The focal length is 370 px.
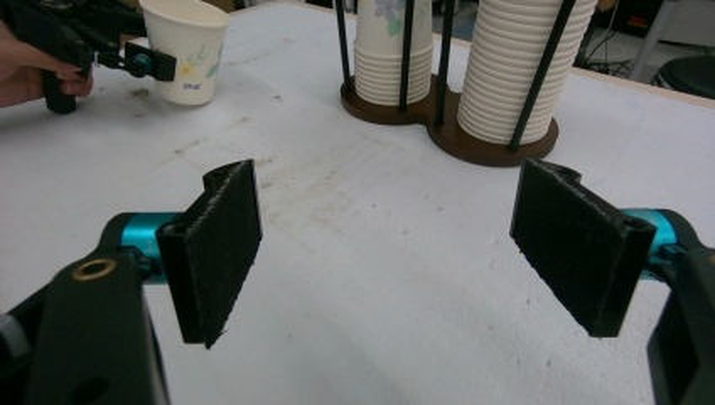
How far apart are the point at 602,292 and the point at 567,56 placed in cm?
22.1

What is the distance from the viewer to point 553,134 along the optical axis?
29.5cm

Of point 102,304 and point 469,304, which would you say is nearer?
point 102,304

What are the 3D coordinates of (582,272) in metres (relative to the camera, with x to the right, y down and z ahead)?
(0.050, 0.016, 0.081)

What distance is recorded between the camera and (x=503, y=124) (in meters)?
0.270

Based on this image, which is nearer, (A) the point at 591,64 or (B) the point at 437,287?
(B) the point at 437,287

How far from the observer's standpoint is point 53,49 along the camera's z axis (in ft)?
0.961

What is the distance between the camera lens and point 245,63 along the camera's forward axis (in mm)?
453

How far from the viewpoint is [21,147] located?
1.067 feet

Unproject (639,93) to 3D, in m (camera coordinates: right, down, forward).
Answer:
(0.280, -0.107, 0.360)

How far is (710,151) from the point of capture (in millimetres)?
285

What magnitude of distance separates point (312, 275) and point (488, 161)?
16.0cm

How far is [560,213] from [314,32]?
520mm

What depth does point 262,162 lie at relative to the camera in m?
0.295

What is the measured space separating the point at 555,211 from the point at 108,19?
0.415 metres

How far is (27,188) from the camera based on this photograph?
281mm

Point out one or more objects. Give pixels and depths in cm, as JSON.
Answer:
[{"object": "held cup", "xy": [186, 51], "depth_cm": 32.3}, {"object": "holder", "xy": [446, 139], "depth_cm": 29.3}]

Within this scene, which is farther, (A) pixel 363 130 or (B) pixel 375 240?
(A) pixel 363 130
